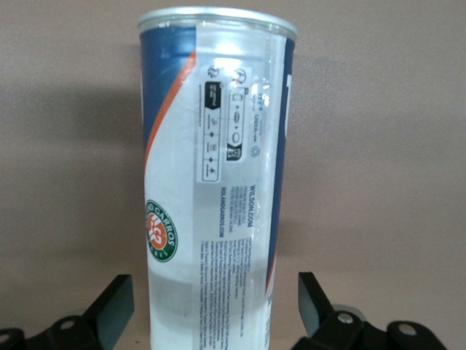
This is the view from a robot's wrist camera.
sideways offset of the round green-and-orange emblem near (161, 231) from fingertips: 2.2 cm left
